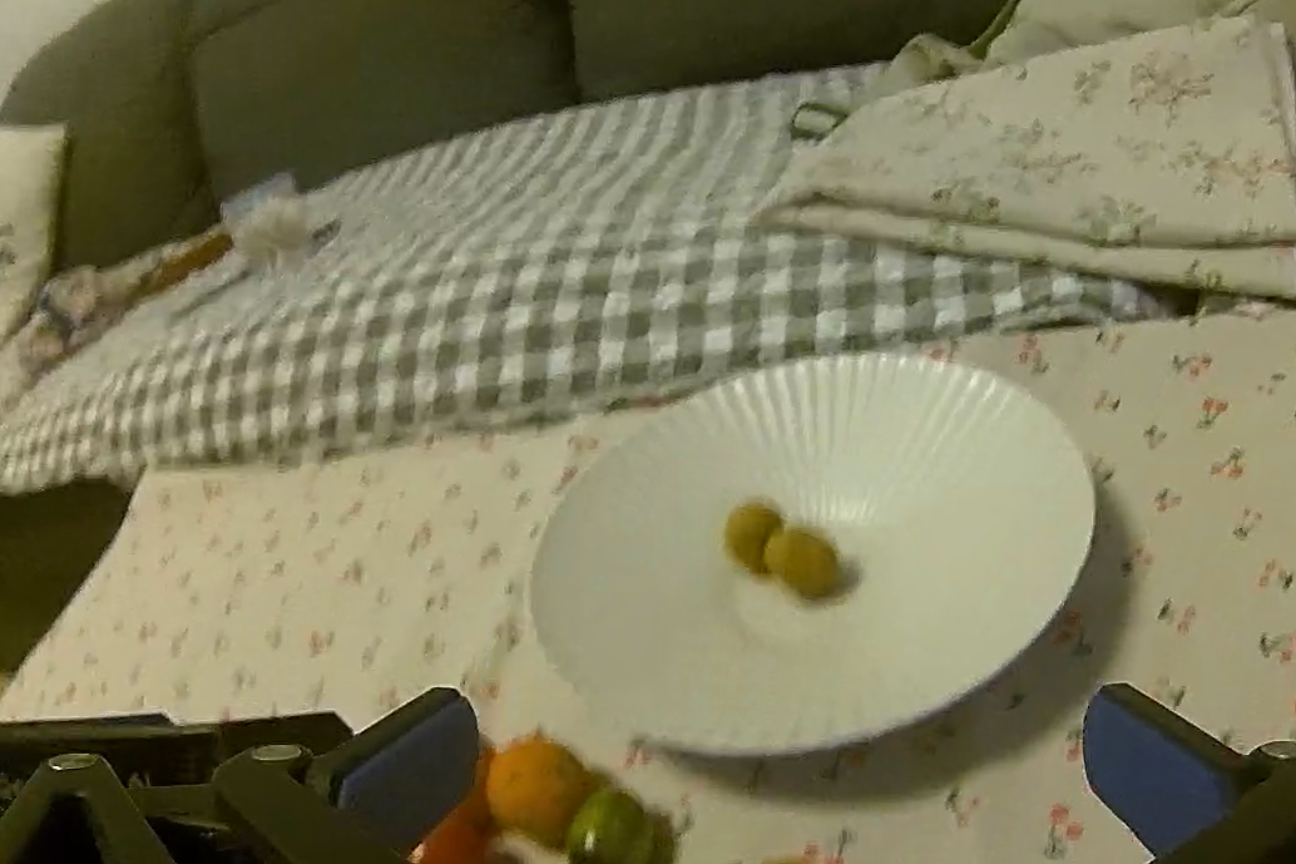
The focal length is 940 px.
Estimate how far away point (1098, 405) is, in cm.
40.5
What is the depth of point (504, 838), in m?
0.304
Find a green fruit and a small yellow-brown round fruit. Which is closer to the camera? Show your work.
Green fruit: pixel (617, 844), depth ≈ 27.2 cm
Small yellow-brown round fruit: pixel (805, 562), depth ≈ 35.4 cm
Depths: 27.2 < 35.4
Answer: green fruit
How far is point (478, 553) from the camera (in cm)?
43.9
